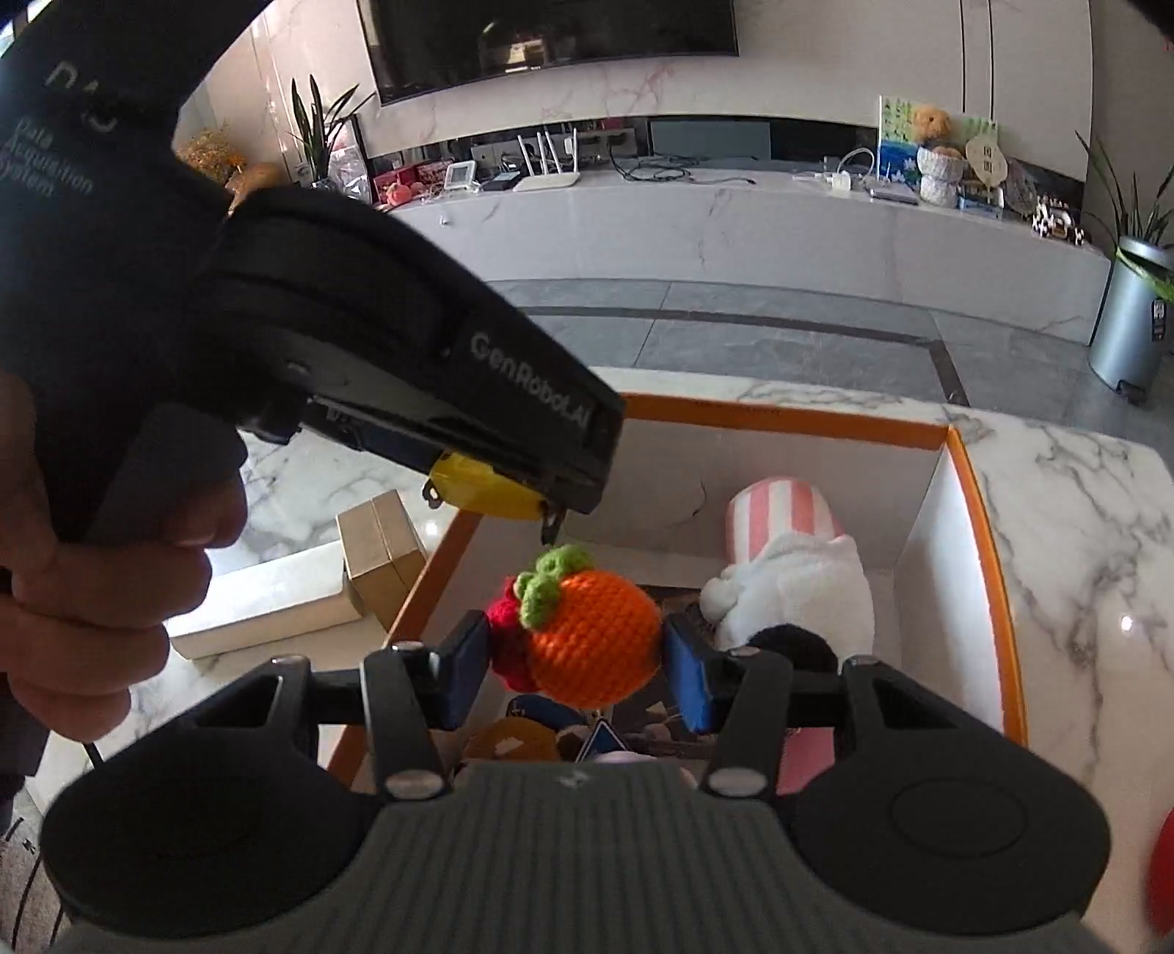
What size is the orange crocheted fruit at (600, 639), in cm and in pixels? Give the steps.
Actual span ≈ 3.0 cm
Opposite edges: (565, 703), (632, 584)
Span in the image = √((632 - 565)² + (703 - 584)²) = 137 px
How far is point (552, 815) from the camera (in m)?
0.050
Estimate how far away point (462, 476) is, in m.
0.173
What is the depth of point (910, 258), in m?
1.236
